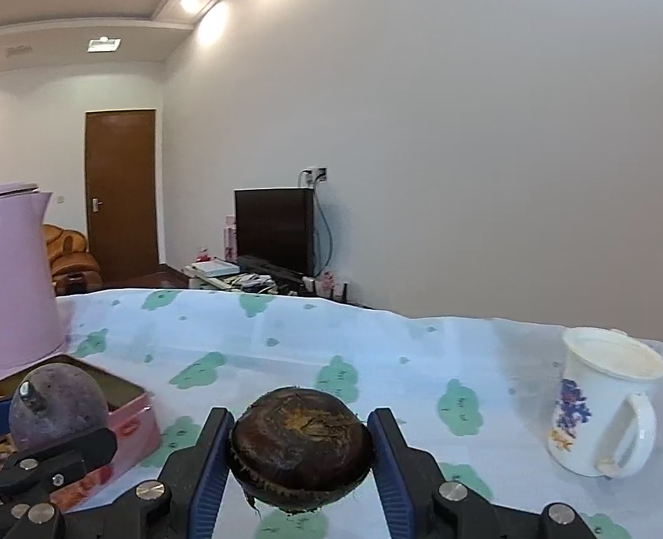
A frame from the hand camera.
Calculate the distance from the spot at (176, 363) to the spot at (253, 50). Give it in cm. Round it. Just the number.
255
Determine the distance from the spot at (506, 209) to the spot at (503, 177). Give it in cm. Round it. Just the number.
11
Looking at this photo, what's the depth of the spot at (506, 209) in cm? Round it. Just the number.
119
Checking: how far is the spot at (253, 50) from my camera right now in cm? Round it. Just the number.
229
Between the spot at (96, 429) and the spot at (503, 177), what's closest to the camera?
spot at (96, 429)
Quick check: how far is the spot at (85, 156) from the spot at (151, 15) in cm? Round it. Just the number.
175
Which one's nearer, the spot at (85, 156) or the spot at (151, 15)?
spot at (151, 15)
Estimate how far from the lens the spot at (176, 363) is. Give it in cm. Round it. Just the number.
38
